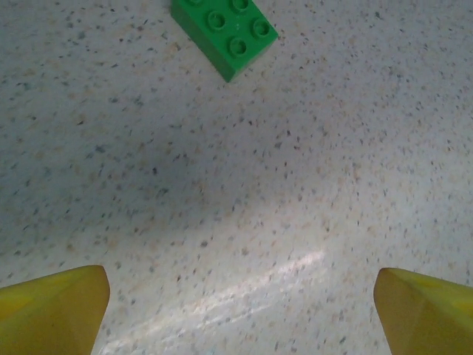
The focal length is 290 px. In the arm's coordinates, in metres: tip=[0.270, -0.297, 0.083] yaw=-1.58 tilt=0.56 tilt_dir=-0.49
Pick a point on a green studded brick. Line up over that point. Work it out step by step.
Green studded brick: pixel (225, 29)
Spot straight below the gripper: (206, 240)
Offset right in the image ≈ 0.007 m
Offset up in the image ≈ 0.109 m
Image right, in the arm's axes = (cos(yaw), sin(yaw)) = (cos(-1.58), sin(-1.58)) = (-0.009, -1.000)
Image up, in the arm's axes = (-sin(yaw), cos(yaw)) = (1.000, -0.009)
Move = offset right * image right + offset up * image up = 0.007 * (-0.009, -1.000) + 0.109 * (1.000, -0.009) = (0.109, -0.008) m
Goal = tip + move = (0.270, -0.297) + (0.109, -0.008) = (0.379, -0.305) m
Distance to move = sqrt(0.109^2 + (-0.008)^2) = 0.109 m
Lined up before moving (within 0.02 m)? 0.109 >= 0.02, so no
